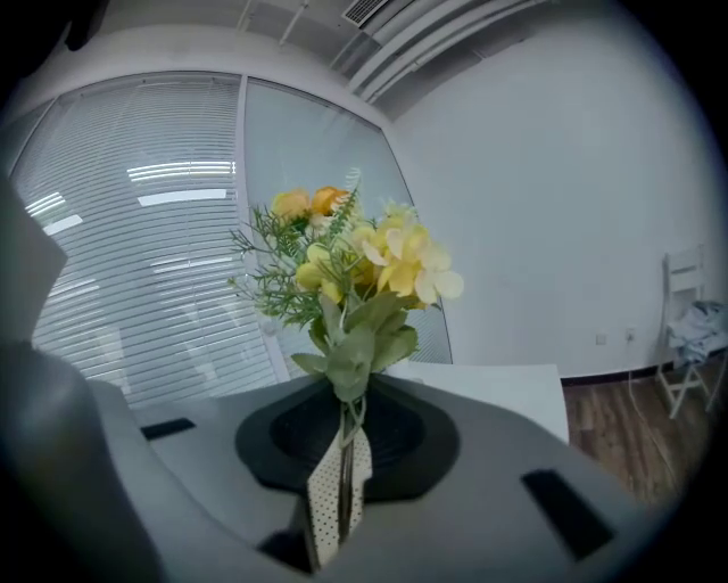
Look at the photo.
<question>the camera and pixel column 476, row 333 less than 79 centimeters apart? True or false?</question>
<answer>False</answer>
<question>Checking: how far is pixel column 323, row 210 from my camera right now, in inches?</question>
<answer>Around 5.0 inches</answer>
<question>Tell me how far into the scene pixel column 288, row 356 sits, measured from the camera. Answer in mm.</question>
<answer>Around 479 millimeters</answer>
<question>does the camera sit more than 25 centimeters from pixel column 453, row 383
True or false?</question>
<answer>True</answer>
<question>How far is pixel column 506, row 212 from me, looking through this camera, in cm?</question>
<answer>Around 88.1 centimeters</answer>
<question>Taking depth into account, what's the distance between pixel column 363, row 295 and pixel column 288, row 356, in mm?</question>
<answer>Around 476 millimeters</answer>
